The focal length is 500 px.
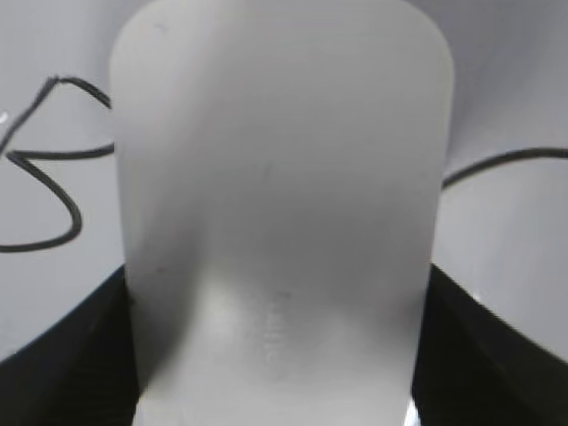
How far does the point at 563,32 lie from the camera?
0.15m

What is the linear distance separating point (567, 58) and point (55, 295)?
0.702ft

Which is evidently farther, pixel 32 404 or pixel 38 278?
pixel 38 278

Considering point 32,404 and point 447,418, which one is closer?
point 32,404

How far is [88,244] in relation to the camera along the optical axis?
0.20m

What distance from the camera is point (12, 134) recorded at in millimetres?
185

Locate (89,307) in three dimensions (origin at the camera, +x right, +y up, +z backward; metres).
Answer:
(-0.036, -0.017, -0.094)

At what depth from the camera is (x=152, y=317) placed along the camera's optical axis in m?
0.11

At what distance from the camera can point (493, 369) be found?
0.251 ft

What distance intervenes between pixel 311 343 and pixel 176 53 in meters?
0.07

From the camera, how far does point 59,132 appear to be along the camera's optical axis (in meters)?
0.18

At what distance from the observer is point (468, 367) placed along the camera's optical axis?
84mm

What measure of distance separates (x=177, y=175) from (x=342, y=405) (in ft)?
0.21

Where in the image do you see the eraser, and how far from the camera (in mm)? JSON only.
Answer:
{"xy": [277, 165], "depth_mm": 95}

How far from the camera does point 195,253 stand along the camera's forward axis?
101 millimetres

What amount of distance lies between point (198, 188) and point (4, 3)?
0.397 ft

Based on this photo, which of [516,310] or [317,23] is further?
[516,310]

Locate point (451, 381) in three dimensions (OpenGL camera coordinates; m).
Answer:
(0.030, -0.030, -0.092)
